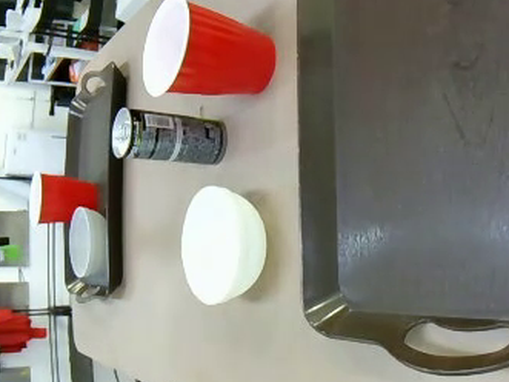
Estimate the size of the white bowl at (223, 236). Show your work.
Actual size ≈ 10.5 cm
Opposite edges: (223, 188), (223, 302)
Apparent size = 302 − 188 = 114 px
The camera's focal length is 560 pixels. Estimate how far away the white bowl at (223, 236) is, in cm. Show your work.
Distance = focal length × actual size ÷ apparent size = 560 × 10.5 ÷ 114 = 51.6 cm
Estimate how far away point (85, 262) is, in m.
0.821
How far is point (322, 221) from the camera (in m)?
0.452
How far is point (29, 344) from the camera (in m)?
3.930
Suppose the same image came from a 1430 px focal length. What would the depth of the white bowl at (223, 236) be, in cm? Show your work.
Distance = focal length × actual size ÷ apparent size = 1430 × 10.5 ÷ 114 = 131.7 cm
